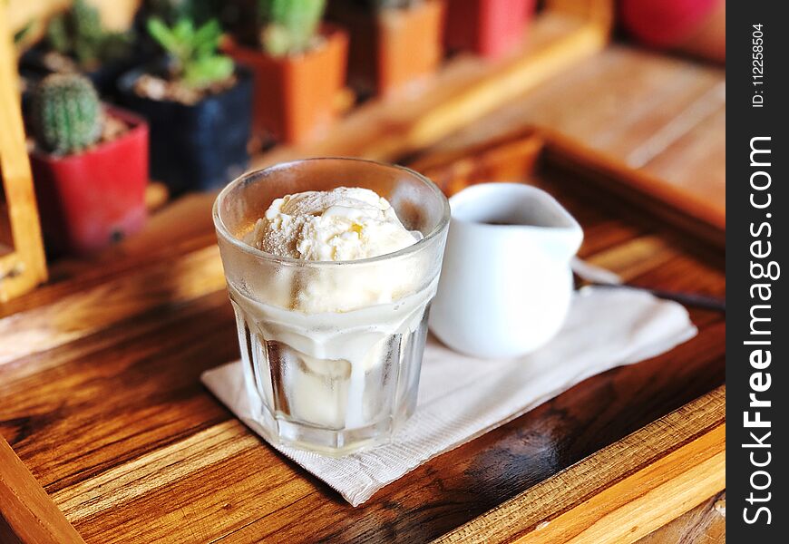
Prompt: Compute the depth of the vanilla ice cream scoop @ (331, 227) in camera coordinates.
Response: 450 mm or so.

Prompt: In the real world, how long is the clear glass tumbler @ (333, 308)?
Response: 96 mm end to end.

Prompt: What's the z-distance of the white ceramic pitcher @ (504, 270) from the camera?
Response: Looks like 502 mm.

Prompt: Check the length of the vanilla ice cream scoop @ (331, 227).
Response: Around 47 mm, longest side.

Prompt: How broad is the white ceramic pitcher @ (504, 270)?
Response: 63 mm wide.

